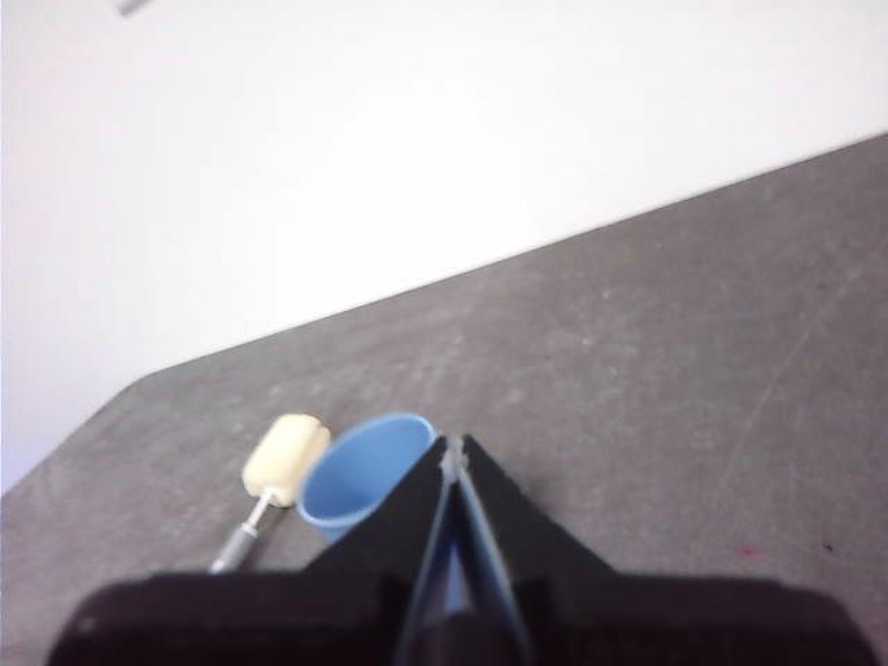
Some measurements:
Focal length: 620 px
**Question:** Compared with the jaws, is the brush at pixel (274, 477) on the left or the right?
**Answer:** left

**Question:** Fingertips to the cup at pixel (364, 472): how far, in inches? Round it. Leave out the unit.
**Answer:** 10

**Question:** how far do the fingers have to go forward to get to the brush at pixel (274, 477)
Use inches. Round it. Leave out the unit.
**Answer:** 13

